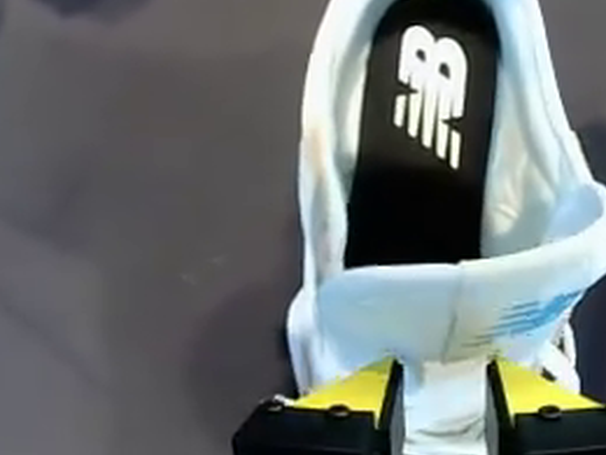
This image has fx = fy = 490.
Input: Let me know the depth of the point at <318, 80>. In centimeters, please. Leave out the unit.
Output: 16.1
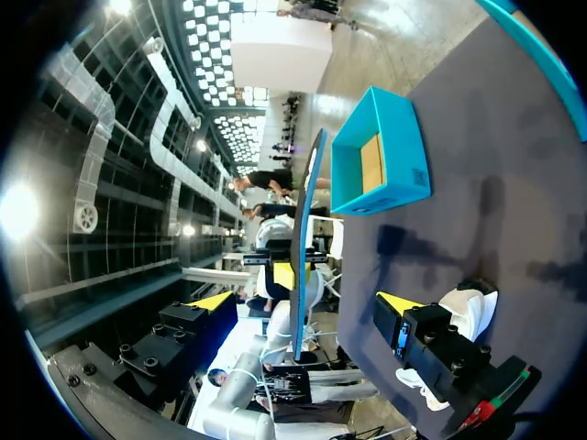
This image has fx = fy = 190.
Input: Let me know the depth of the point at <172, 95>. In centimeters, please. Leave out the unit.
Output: 379.4
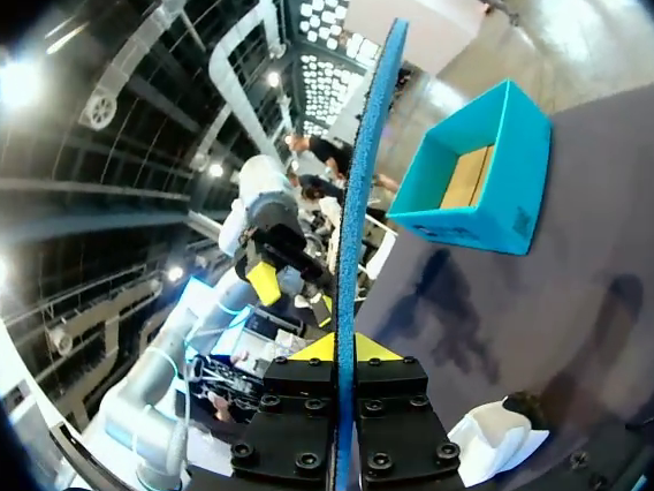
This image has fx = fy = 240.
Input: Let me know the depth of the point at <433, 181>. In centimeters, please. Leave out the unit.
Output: 63.5
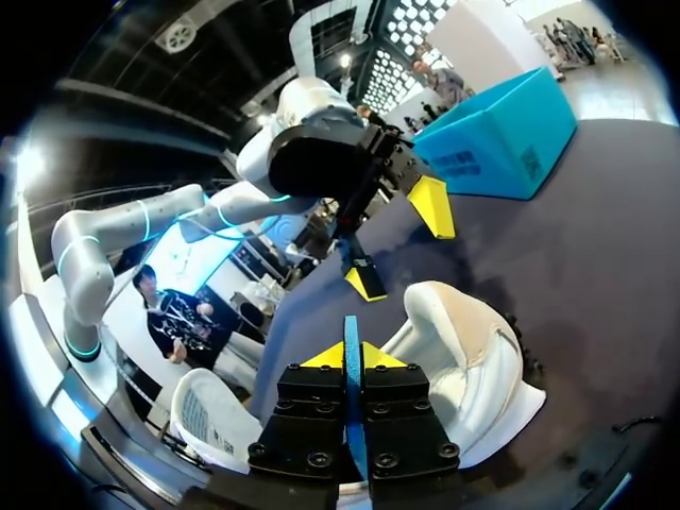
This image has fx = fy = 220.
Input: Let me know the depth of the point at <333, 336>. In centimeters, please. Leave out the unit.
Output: 38.0
